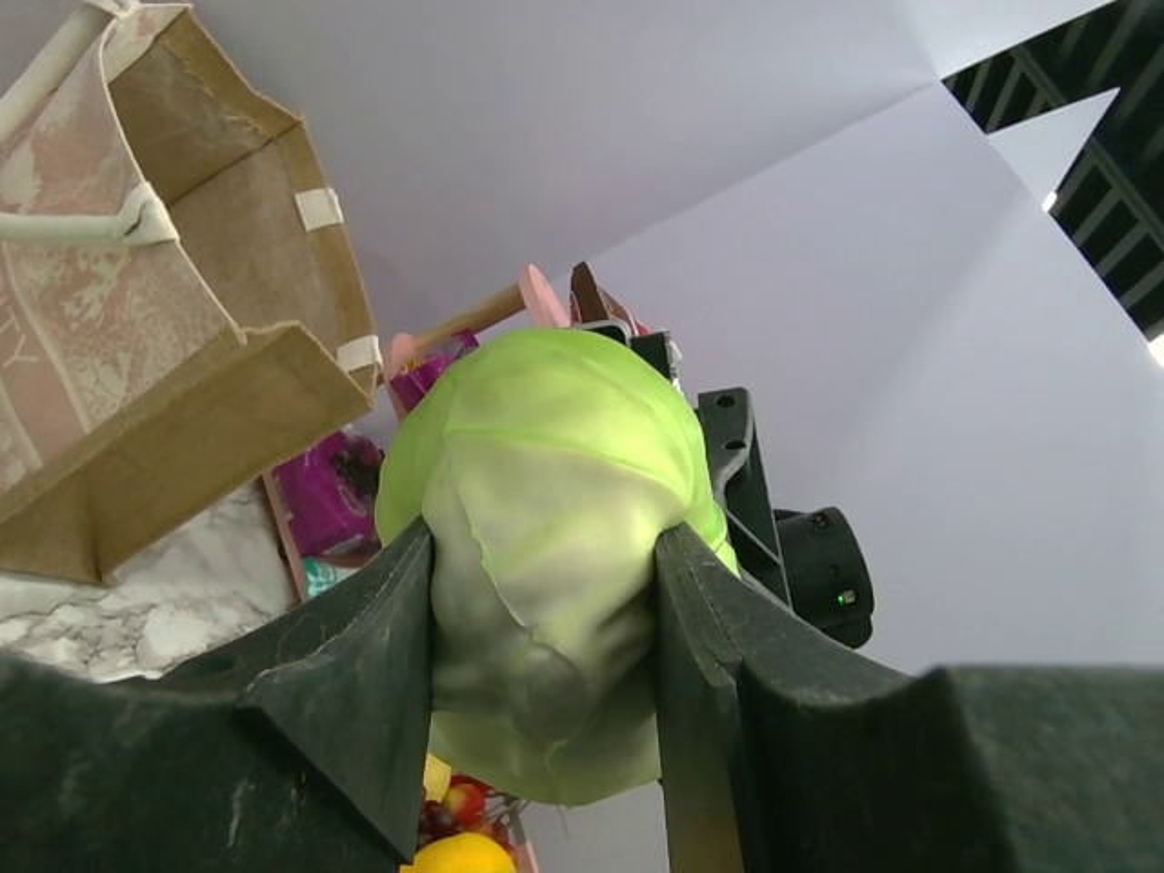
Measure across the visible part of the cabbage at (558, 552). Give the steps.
True span ≈ 9.2 cm
Edges: (506, 335), (616, 792)
Span in pixels = √((616 − 506)² + (792 − 335)²) = 470 px
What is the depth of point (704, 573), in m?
0.107
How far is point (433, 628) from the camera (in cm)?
12.1
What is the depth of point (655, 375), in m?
0.152
